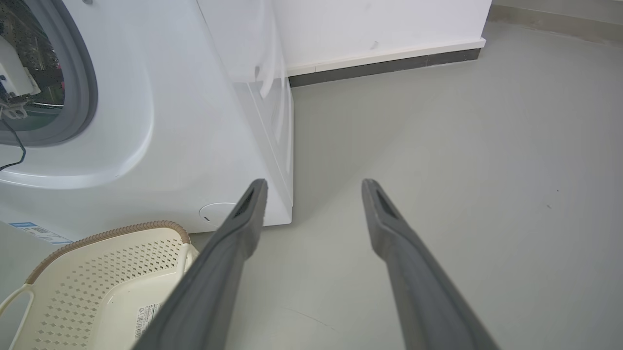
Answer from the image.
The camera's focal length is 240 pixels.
> depth from camera for the grey rubber door seal seen at x=85, y=82
(1) 2423 millimeters
(2) 266 millimeters
(3) 556 millimeters
(4) 1160 millimeters
2
> The dark skirting seen at x=390, y=62 or the spot at x=67, y=250, farther from camera?
(1) the spot at x=67, y=250
(2) the dark skirting seen at x=390, y=62
2
> What is the true 3D distance from the dark skirting seen at x=390, y=62 to the grey rubber door seal seen at x=85, y=82?
(1) 857 millimeters
(2) 214 millimeters
(3) 428 millimeters
(4) 107 millimeters
1
> Is the spot at x=289, y=216 less than 400 millimeters from the camera?
(1) No
(2) Yes
1
> What's the distance between the spot at x=370, y=289 and the spot at x=475, y=288?
(1) 183 millimeters
(2) 392 millimeters
1
